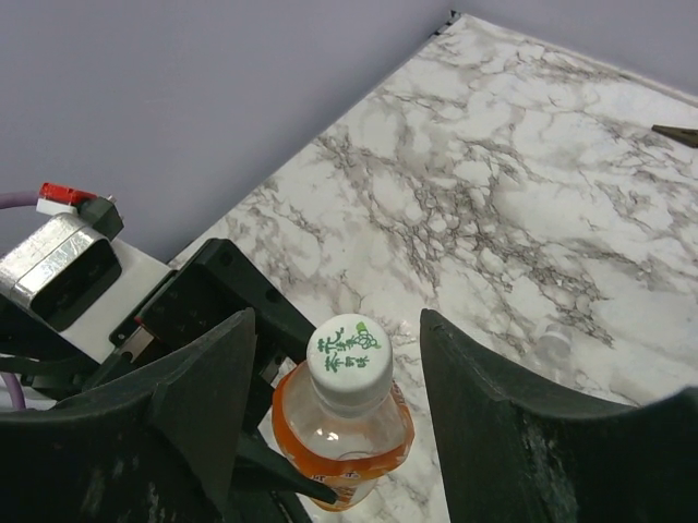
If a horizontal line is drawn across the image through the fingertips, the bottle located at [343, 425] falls below it.
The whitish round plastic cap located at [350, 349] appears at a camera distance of 14.3 cm.
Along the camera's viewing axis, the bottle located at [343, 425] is 16.6 cm out.
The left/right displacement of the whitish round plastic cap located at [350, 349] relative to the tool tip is 0.5 cm right.
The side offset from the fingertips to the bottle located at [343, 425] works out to 0.2 cm right.
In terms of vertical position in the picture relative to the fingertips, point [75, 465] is further down.
